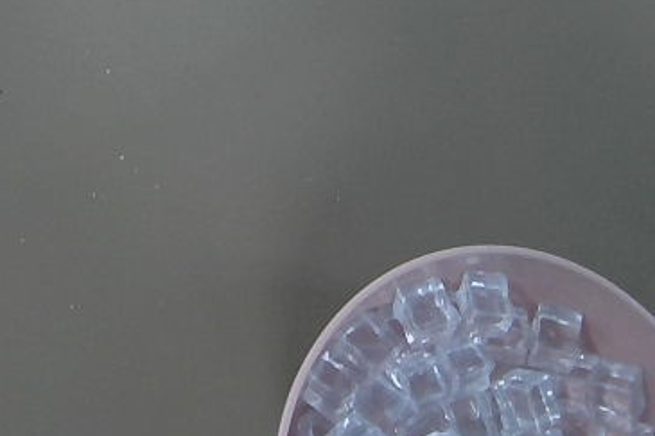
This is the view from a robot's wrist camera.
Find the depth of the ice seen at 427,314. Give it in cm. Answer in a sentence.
Seen from the camera, the ice seen at 427,314 lies at a depth of 38.0 centimeters.
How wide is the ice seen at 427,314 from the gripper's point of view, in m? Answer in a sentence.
Measured across, the ice seen at 427,314 comes to 0.024 meters.
